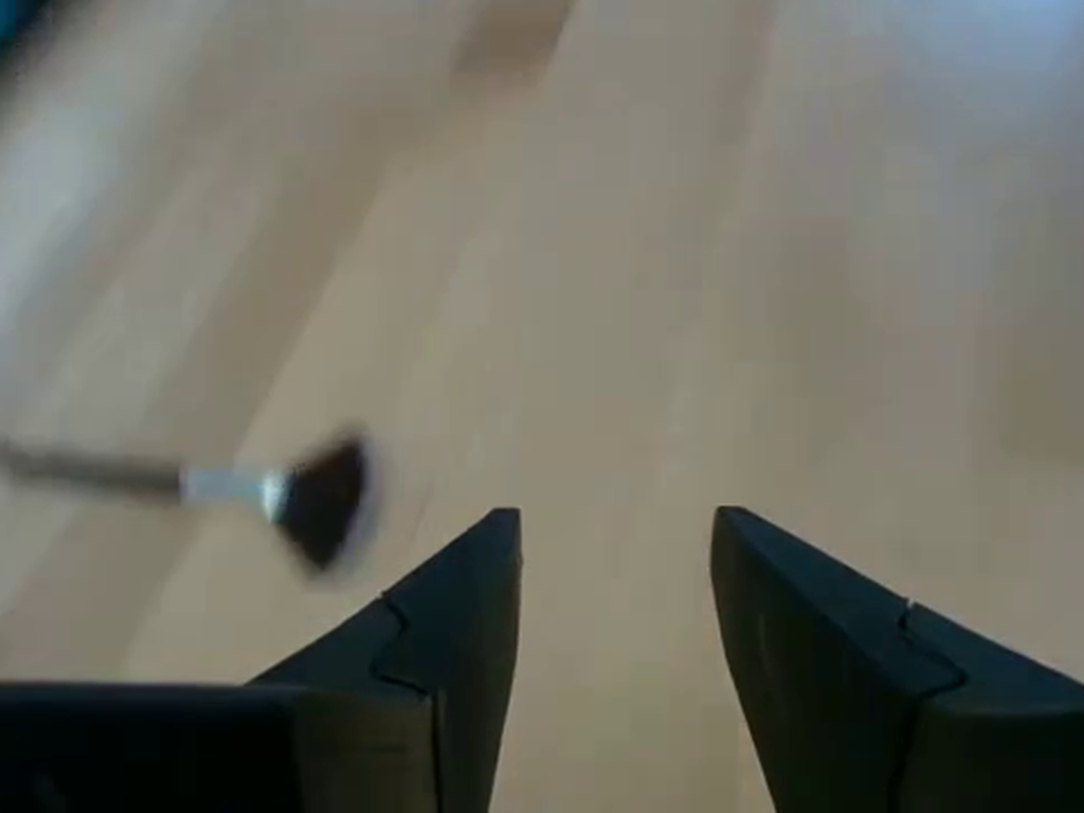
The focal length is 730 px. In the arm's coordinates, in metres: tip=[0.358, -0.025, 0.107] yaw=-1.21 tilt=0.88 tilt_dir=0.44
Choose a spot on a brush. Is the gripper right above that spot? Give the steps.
Brush: pixel (308, 497)
Spot straight below the gripper: (604, 682)
Error right in the picture ≈ -0.098 m
Error up in the picture ≈ 0.061 m
Picture right, in the arm's axes = (cos(yaw), sin(yaw)) = (cos(-1.21), sin(-1.21)) = (0.353, -0.936)
Picture up, in the arm's axes = (-sin(yaw), cos(yaw)) = (0.936, 0.353)
Move = error right × picture right + error up × picture up = -0.098 × (0.353, -0.936) + 0.061 × (0.936, 0.353) = (0.023, 0.113) m
Goal = tip + move = (0.358, -0.025) + (0.023, 0.113) = (0.381, 0.088) m
Distance to move = √(0.023² + 0.113²) = 0.115 m
Lined up (within 0.02 m)? 0.115 ≥ 0.02, so no
